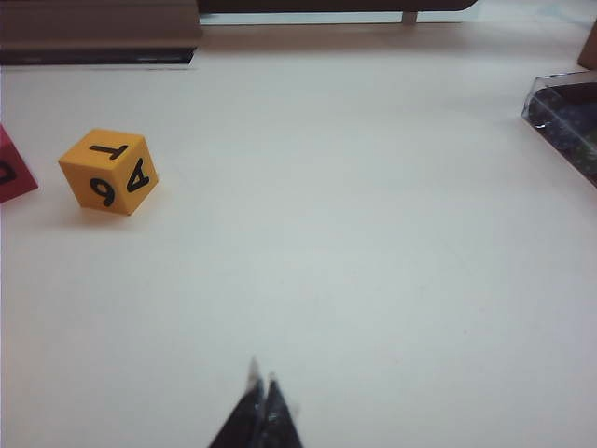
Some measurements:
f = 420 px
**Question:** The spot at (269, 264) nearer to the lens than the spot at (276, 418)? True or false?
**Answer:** False.

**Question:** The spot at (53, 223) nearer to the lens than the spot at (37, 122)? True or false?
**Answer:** True.

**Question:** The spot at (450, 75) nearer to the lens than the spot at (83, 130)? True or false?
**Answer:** False.

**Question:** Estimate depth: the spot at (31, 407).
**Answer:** Somewhere near 0.25 m.

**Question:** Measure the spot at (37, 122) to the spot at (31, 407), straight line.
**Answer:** About 0.35 m.

